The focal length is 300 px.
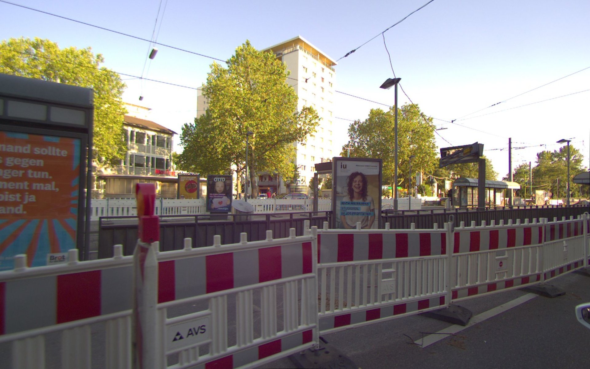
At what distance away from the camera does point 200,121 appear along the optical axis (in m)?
43.2

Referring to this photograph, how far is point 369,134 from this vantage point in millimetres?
56813

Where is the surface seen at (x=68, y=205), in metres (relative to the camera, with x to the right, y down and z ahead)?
(-3.16, 0.25, 4.19)

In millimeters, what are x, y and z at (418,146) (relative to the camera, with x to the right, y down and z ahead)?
(20214, -6494, 50655)

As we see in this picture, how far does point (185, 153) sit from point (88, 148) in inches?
1638

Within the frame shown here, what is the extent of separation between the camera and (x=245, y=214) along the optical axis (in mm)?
5854

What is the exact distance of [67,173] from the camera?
4.20 metres

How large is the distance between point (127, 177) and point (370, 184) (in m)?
28.8

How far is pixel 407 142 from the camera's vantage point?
51.2 m

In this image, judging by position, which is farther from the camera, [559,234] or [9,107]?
[559,234]

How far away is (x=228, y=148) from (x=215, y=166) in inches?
340

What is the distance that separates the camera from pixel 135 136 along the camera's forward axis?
1949 inches

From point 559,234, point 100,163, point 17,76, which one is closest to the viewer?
point 17,76

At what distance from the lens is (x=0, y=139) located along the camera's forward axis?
3.81 m

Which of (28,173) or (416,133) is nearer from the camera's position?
(28,173)

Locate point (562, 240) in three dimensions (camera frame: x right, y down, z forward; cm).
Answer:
(476, 92, 543)

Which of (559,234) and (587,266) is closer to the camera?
(559,234)

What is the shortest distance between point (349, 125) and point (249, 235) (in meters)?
56.3

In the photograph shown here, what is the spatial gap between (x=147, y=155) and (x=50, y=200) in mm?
52272

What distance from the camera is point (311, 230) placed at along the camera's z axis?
7246 millimetres

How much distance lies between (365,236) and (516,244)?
378 cm

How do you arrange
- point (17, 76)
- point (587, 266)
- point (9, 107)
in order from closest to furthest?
point (9, 107) → point (17, 76) → point (587, 266)

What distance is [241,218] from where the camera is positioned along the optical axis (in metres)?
5.90
